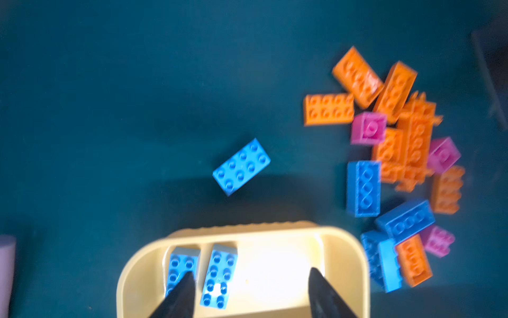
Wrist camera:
### Where would you grab the pink brick at pixel (369, 123), its right or left side, to pull it in toward the middle of the image?
(1) right
(2) left
(2)

### Which of the small light-blue brick at pixel (411, 216) or the pink brick at pixel (369, 123) would a wiper moving upward from the image's bottom border reach sooner?
(1) the pink brick
(2) the small light-blue brick
(2)

### Suppose the orange brick at pixel (352, 72) is centered in the frame; which way should the camera turn to center the blue brick at pixel (249, 160) instead, right or left?
(1) left
(2) right
(1)

### In a mirror-image copy of this photo, is the blue brick at pixel (249, 160) to the right or left of the orange brick at pixel (352, 72)?
(1) left
(2) right
(2)

